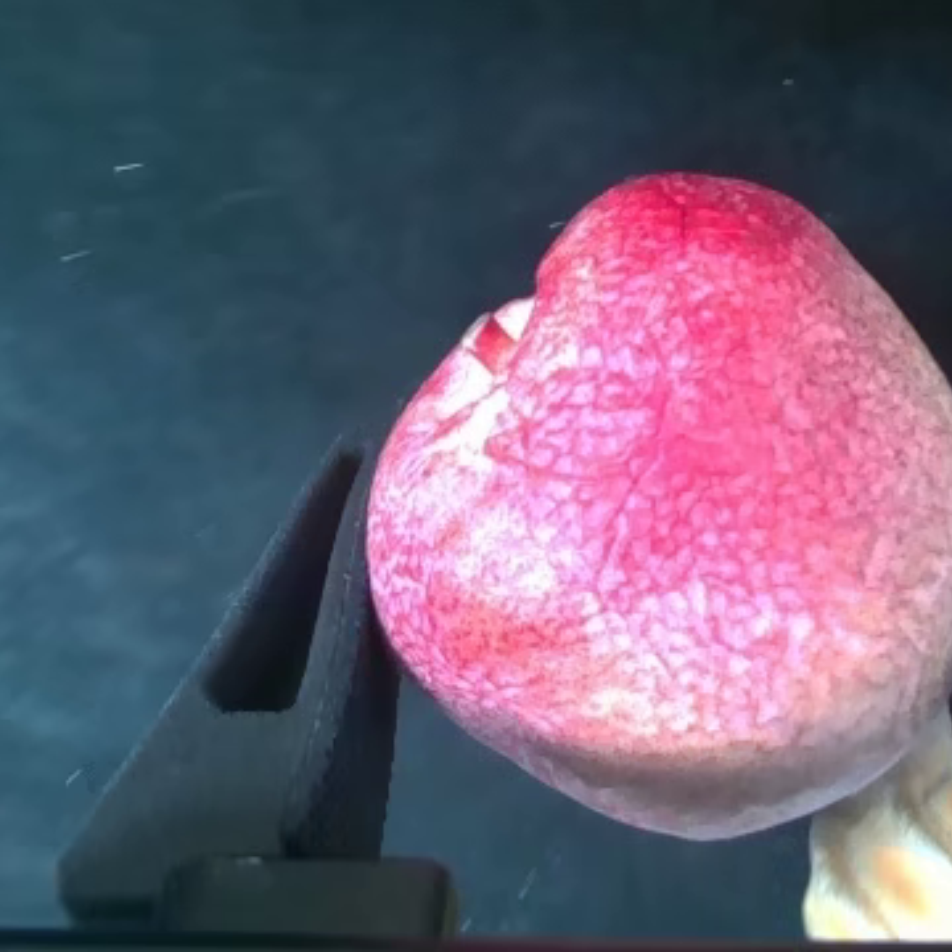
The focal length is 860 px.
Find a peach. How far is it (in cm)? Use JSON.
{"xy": [683, 516], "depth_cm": 7.8}
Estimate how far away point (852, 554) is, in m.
0.079
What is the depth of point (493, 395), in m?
0.086
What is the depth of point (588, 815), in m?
0.173
